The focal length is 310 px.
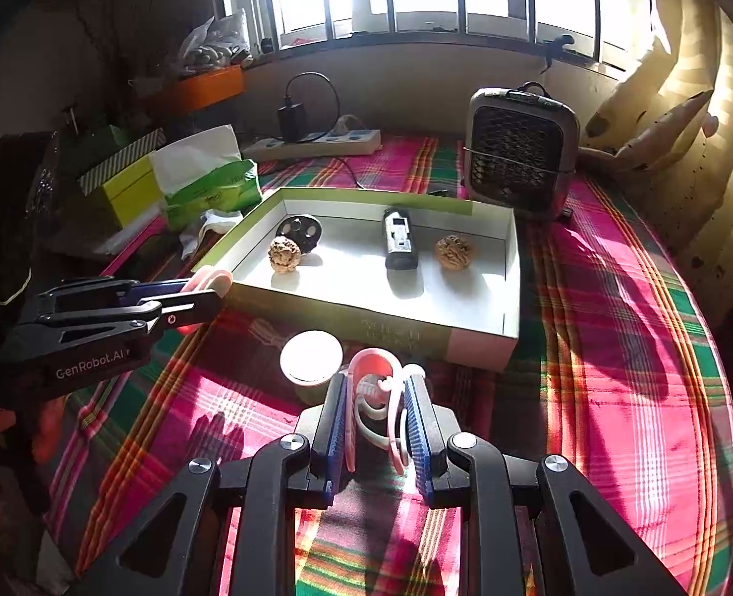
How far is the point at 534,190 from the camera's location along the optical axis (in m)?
0.253

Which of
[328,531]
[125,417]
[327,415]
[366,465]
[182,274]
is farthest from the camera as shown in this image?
[182,274]

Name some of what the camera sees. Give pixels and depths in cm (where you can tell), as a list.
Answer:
- white lid (310, 356): 15.9 cm
- shallow green-and-white box (510, 291)

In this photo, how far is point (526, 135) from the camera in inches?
8.91

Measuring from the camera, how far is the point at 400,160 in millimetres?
428

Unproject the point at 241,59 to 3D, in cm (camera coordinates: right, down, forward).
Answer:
(-29.3, -55.5, 50.1)

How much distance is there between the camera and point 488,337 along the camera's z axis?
0.153m

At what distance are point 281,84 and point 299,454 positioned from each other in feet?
2.419

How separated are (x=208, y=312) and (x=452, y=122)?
0.572 metres

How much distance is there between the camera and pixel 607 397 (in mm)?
145

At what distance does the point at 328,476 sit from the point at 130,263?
16.09 inches

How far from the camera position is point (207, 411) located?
172mm

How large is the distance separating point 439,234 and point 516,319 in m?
0.137

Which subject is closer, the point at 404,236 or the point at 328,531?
the point at 328,531

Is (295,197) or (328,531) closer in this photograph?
(328,531)

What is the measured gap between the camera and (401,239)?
241 mm

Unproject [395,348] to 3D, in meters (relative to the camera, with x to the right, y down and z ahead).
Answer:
(0.018, 0.032, 0.188)

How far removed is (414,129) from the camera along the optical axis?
55.5 cm
